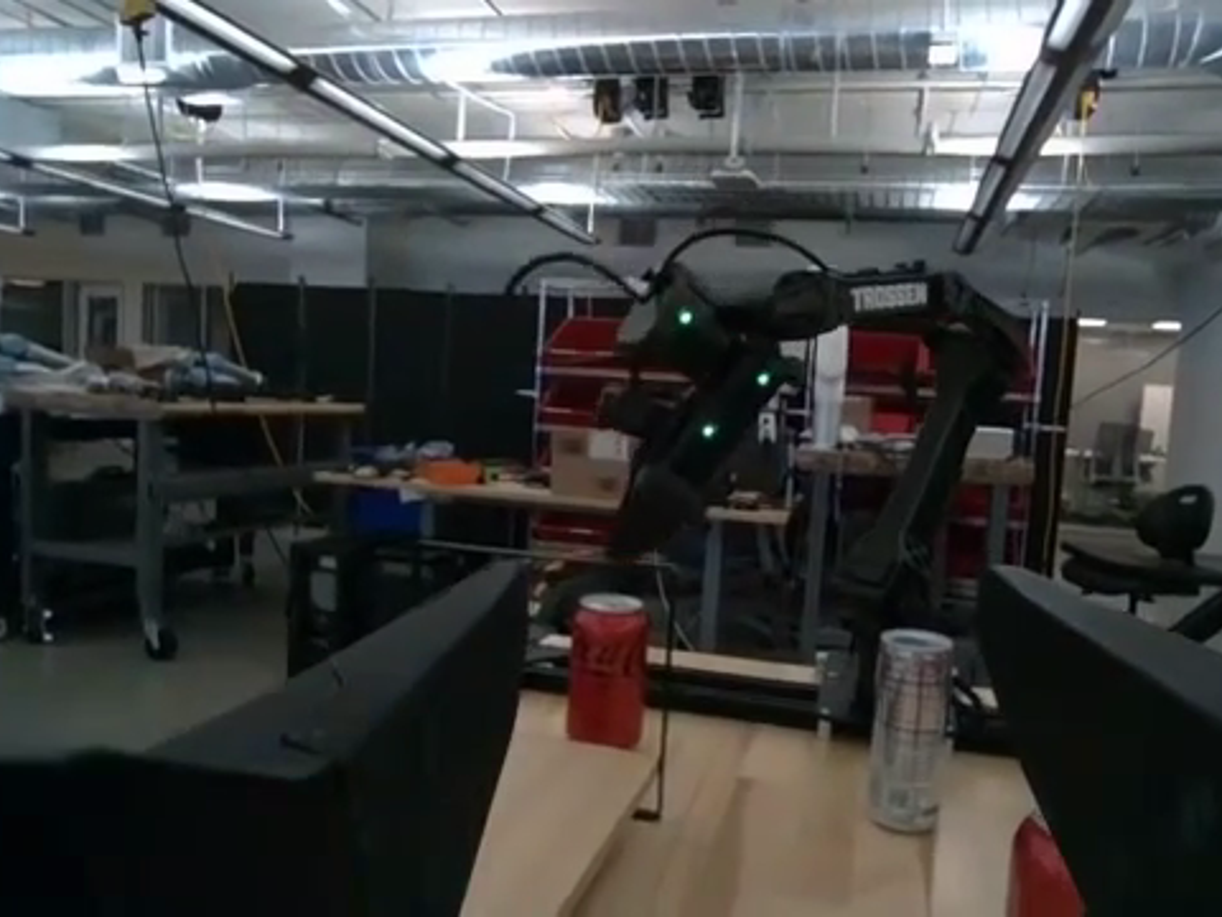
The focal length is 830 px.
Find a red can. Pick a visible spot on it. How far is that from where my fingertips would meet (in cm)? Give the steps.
Where the fingertips would meet: pixel (776, 611), depth ≈ 11.0 cm
Red can: pixel (612, 622), depth ≈ 66.9 cm
Ahead = object depth - fingertip depth = 66.9 - 11.0 = 55.9 cm
Right of the fingertips ≈ -8.2 cm
Down from the fingertips ≈ 10.7 cm
Total distance = √(ahead² + right² + down²) = √(55.9² + (-8.2)² + 10.7²) = 57.5 cm
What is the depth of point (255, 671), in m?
3.402
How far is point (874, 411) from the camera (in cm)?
319.7
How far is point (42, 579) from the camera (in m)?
3.644
